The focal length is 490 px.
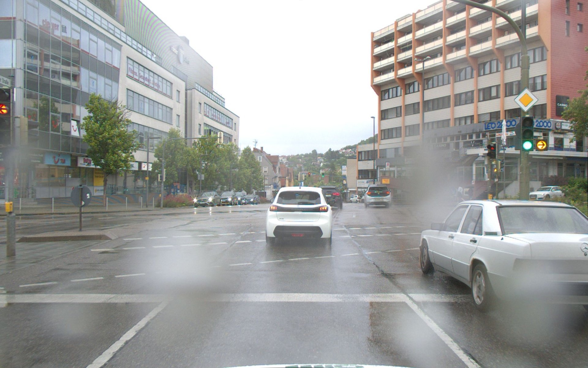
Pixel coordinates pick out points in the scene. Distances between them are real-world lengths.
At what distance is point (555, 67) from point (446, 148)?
57.5 ft

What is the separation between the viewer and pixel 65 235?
13.3 metres

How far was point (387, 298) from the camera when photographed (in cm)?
683

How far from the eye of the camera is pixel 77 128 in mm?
45584

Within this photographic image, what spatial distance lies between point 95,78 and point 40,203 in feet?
44.3

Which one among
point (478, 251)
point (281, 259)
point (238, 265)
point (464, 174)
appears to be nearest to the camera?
point (478, 251)

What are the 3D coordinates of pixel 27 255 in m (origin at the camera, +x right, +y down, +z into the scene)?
(-5.65, 1.48, 10.31)

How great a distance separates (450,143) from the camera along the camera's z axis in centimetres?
7328

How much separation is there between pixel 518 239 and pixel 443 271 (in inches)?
106

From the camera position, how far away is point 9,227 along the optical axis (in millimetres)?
10114

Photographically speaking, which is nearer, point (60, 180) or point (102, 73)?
point (60, 180)

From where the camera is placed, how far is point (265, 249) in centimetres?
1162

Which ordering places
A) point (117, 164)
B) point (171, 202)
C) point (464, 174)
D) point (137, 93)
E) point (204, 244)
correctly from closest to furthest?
point (204, 244) < point (117, 164) < point (171, 202) < point (137, 93) < point (464, 174)

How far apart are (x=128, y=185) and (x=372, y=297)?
58.6 meters

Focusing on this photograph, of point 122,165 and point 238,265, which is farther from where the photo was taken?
point 122,165

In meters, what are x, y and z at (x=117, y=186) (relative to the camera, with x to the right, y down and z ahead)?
(-21.29, 0.67, 58.12)

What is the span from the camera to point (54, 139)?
1648 inches

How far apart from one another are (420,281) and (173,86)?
6937 cm

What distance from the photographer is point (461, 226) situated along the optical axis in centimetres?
761

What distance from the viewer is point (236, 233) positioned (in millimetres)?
15176

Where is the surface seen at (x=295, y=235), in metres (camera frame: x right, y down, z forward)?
(-0.07, 1.22, 11.72)

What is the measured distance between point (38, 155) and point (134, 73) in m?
21.5

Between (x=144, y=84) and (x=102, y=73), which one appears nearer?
(x=102, y=73)
